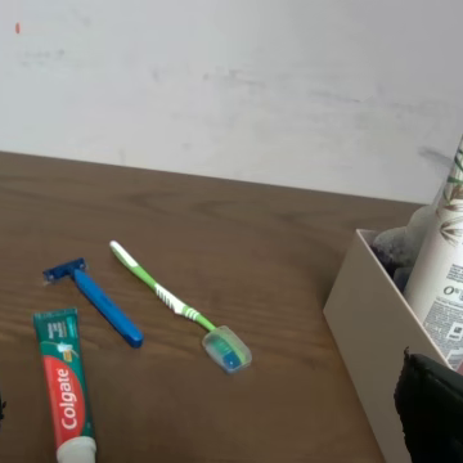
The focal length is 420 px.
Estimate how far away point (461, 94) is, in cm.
57.0
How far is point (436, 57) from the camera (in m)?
0.544
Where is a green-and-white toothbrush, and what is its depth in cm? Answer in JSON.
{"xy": [226, 347], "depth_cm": 31.8}
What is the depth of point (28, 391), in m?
0.276
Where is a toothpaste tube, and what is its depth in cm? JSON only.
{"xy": [54, 323], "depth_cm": 31.8}
